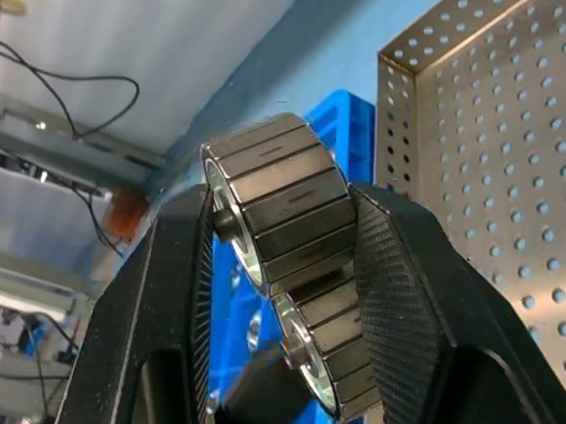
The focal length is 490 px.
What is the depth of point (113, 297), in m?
0.068
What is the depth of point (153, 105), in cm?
94.4
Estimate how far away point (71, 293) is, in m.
1.012
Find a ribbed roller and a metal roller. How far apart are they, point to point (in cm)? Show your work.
Ribbed roller: pixel (324, 343), depth ≈ 9.9 cm
Metal roller: pixel (283, 209), depth ≈ 9.1 cm
Difference across the image ≈ 3.0 cm
Depth difference = 9.9 - 9.1 = 0.8 cm
Total distance = sqrt(difference across the image^2 + depth difference^2) = sqrt(3.0^2 + 0.8^2) = 3.1 cm
